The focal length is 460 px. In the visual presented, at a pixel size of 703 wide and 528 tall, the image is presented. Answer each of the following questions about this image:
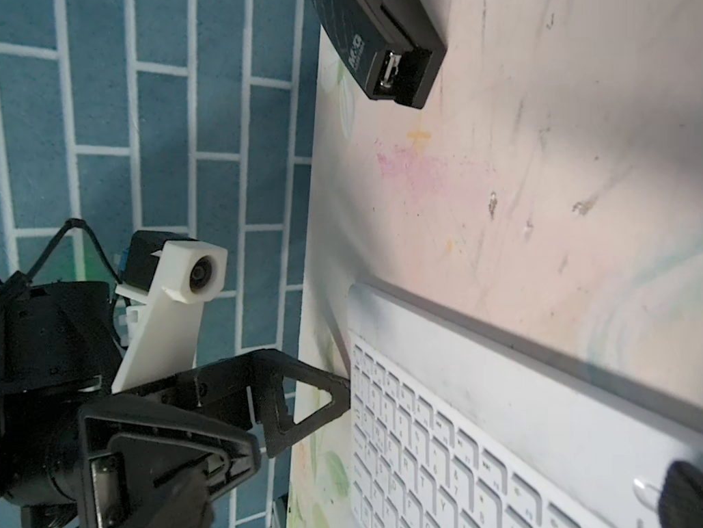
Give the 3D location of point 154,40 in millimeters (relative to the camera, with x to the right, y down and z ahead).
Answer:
(-146, -159, 364)

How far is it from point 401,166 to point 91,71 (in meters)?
0.268

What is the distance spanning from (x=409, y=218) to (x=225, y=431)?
0.403ft

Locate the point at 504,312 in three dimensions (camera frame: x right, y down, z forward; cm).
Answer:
(5.4, 1.5, 15.5)

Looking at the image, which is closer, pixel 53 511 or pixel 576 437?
pixel 576 437

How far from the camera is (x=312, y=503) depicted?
40.9 centimetres

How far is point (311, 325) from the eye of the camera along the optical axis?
0.394 meters

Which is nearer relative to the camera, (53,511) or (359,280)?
(359,280)

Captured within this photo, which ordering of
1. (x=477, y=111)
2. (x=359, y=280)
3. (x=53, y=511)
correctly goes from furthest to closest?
1. (x=53, y=511)
2. (x=359, y=280)
3. (x=477, y=111)

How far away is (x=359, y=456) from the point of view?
294 mm

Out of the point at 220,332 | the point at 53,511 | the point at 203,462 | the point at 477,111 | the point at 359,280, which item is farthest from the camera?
the point at 220,332

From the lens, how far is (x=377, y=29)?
7.12 inches

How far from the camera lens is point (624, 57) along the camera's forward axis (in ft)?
0.339

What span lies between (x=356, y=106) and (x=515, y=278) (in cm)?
16.7

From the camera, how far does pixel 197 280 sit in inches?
10.32

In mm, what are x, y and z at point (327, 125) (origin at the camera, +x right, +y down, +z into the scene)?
(-15, -94, 334)

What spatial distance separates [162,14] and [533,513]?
0.383m

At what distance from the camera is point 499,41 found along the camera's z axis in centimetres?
14.8

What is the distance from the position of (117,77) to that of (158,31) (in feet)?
0.147

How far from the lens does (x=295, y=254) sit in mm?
467

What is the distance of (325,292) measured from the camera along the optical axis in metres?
0.354

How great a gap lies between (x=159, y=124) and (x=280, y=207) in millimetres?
118

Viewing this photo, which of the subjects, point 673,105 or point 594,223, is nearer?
point 673,105
